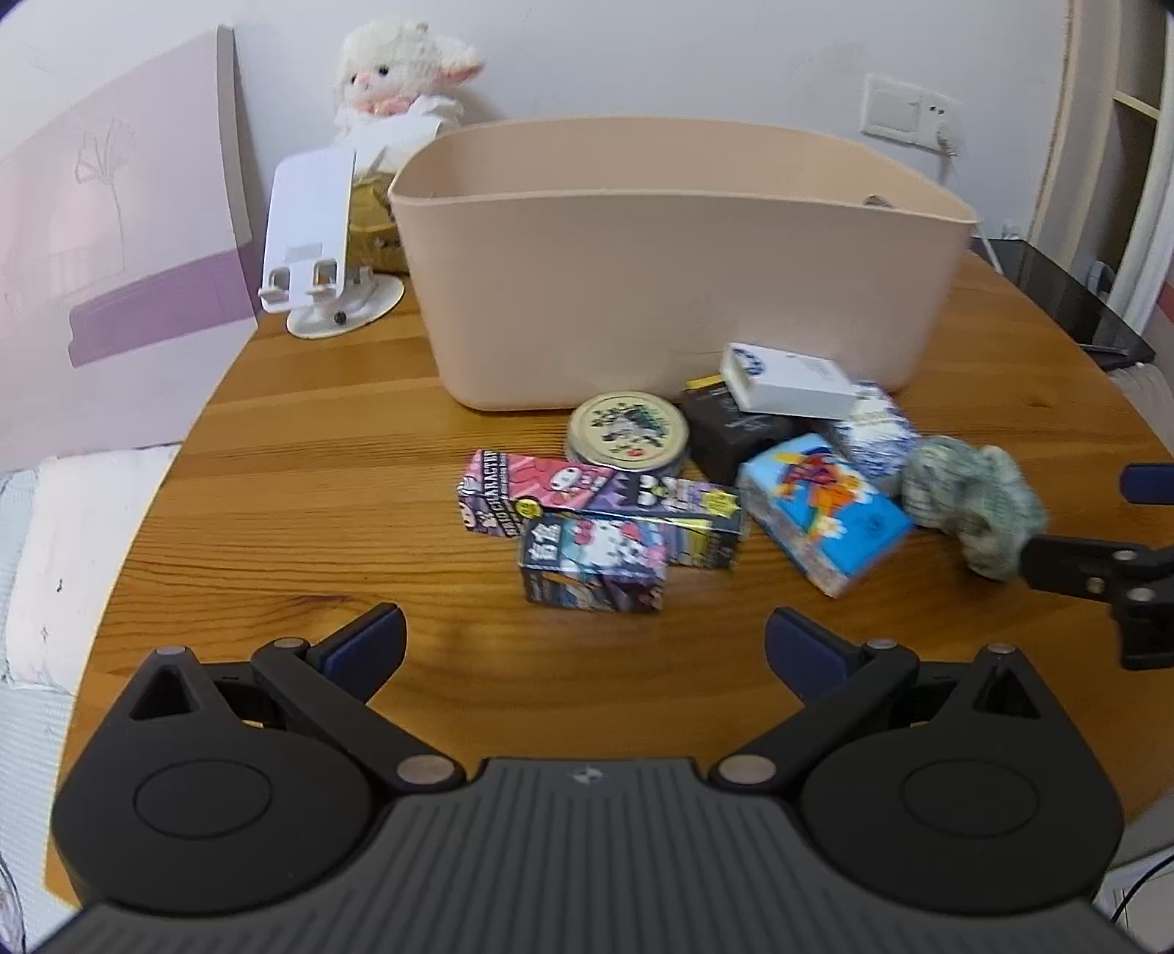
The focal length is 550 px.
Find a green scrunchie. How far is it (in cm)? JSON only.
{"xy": [971, 502], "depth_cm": 18.1}
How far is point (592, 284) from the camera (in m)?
0.212
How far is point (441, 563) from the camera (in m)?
0.216
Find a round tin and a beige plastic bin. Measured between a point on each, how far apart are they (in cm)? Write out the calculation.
Round tin: pixel (626, 429), depth ≈ 23.9 cm
Beige plastic bin: pixel (660, 272), depth ≈ 20.8 cm
Gap across the image ≈ 6.2 cm
Depth gap = 23.9 - 20.8 = 3.1 cm
Total distance = √(gap across the image² + depth gap²) = √(6.2² + 3.1²) = 6.9 cm
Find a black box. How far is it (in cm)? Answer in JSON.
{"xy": [734, 432], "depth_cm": 22.2}
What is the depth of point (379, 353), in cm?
32.9
